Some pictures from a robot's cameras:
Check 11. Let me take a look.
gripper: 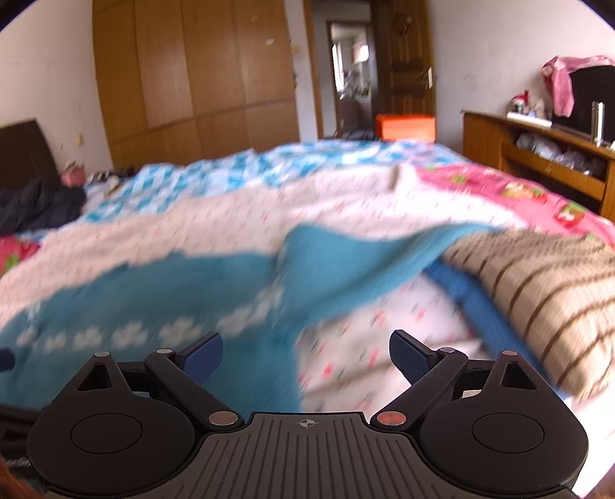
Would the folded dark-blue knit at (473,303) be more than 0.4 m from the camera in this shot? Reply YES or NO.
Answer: NO.
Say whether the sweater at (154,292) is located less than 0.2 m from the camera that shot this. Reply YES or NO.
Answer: NO.
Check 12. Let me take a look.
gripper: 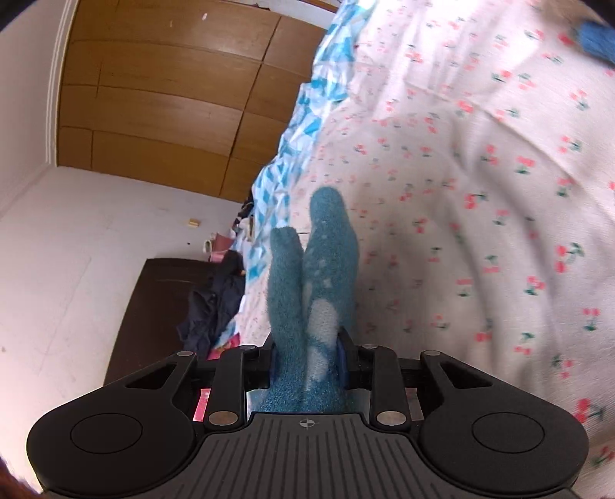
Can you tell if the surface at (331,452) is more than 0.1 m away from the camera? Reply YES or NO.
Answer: NO.
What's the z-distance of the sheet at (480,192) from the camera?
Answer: 0.163 m.
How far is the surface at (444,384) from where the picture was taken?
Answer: 0.067 m.
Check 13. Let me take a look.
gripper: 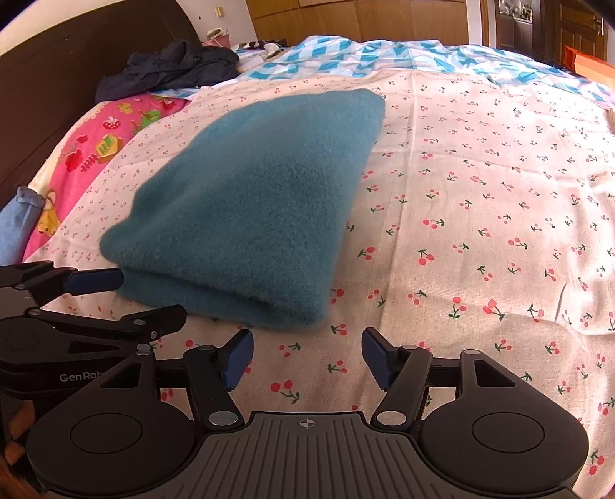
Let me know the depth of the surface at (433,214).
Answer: 0.231 m.
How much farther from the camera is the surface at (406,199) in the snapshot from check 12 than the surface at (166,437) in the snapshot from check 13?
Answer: 0.204 m.
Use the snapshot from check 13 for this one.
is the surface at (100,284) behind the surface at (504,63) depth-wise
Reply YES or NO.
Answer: NO.
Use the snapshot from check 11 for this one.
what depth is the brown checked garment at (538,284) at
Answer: 0.171 m.
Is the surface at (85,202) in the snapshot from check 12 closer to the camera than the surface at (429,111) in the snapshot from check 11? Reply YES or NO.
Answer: YES.
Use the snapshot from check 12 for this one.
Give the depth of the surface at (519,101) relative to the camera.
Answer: 0.113 m.
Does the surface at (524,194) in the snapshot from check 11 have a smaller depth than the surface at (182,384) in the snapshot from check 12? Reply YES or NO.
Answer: NO.
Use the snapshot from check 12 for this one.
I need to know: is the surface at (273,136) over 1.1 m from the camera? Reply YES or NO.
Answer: YES.
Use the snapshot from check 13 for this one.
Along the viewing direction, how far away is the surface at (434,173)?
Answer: 0.264 m.
